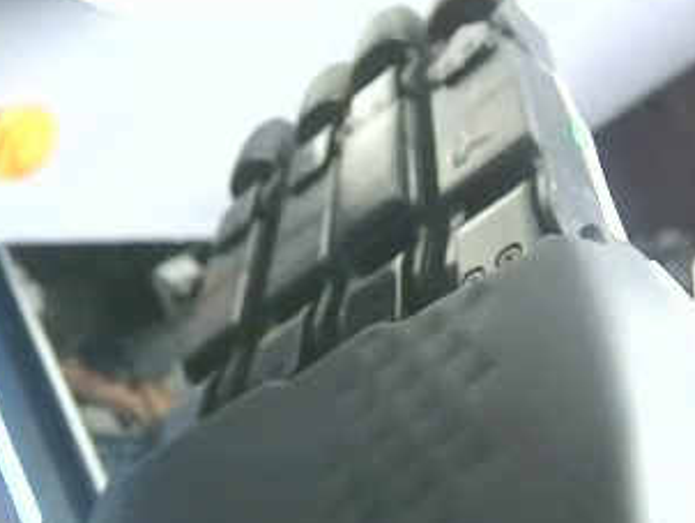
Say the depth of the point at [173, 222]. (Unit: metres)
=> approx. 0.500 metres
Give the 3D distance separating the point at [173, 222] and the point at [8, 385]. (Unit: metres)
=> approx. 0.223 metres
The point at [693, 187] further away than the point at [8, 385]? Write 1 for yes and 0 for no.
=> 1
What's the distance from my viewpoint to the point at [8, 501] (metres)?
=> approx. 0.533 metres
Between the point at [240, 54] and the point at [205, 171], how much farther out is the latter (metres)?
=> approx. 0.096 metres
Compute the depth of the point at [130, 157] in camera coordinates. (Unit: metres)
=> approx. 0.387 metres
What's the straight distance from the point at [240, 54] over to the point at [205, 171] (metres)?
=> approx. 0.112 metres
